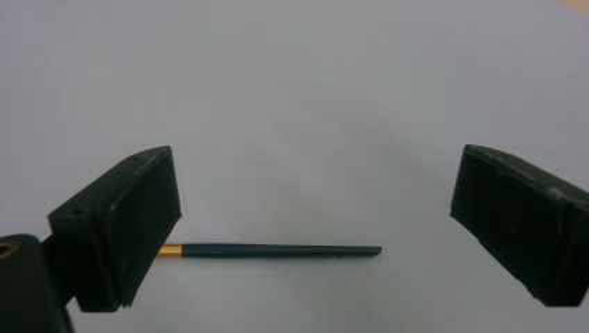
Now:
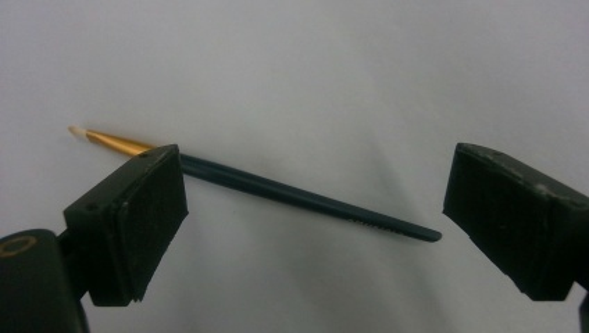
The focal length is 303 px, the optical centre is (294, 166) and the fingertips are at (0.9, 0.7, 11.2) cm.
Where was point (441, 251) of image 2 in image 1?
[387, 261]
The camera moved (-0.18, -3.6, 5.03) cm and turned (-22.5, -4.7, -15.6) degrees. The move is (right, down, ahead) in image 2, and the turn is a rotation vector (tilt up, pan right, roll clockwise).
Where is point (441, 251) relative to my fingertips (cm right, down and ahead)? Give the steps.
Match in image 1: (387, 261)
Lens distortion: small
Without the rotation = (387, 261) rotated by (22.5, 4.7, 15.6) degrees = (396, 165)
Disparity in y = 165 − 251 = -86 px
Pixels from centre = 165 − 166 = -1 px
Depth = (focal length × move down − pixels from centre × move ahead) / disparity = (303 × (-3.6) − (-1) × 5.03) / (-86) = (-1090.8 − (-5.03)) / (-86) = -1085.77 / (-86) = 12.6 cm
Right of the camera = (x − centre x) × depth / focal length = (441 − 294) × 12.6 / 303 = 6.1 cm
Down from the camera = (y − centre y) × depth / focal length = (251 − 166) × 12.6 / 303 = 3.5 cm
Offset = (right, down, depth) − fingertips = (6.1, 3.5, 12.6) − (0.9, 0.7, 11.2) = (5.2, 2.8, 1.4) cm
Between the fingers? no
